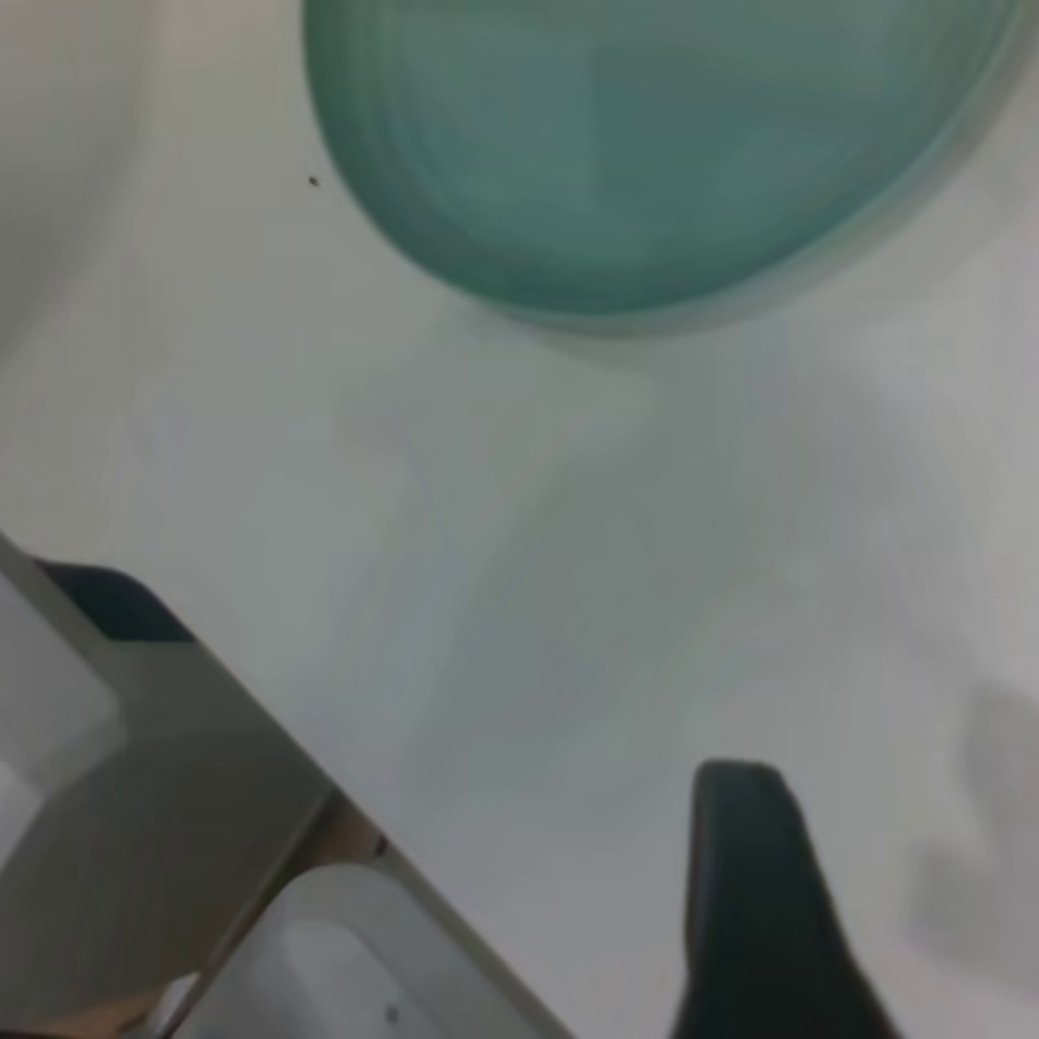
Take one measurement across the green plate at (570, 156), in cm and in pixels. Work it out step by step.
Physical span ≈ 15.5 cm
Opposite edges: (334, 156), (929, 156)
Span in pixels = 929 − 334 = 595 px
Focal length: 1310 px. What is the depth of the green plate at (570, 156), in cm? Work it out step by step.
Depth = focal length × physical span / span in pixels = 1310 × 15.5 / 595 = 34.1 cm
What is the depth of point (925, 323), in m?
0.311
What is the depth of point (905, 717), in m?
0.306
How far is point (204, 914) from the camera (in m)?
1.145
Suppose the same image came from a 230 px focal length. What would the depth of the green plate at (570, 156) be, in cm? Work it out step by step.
Depth = focal length × physical span / span in pixels = 230 × 15.5 / 595 = 6.0 cm
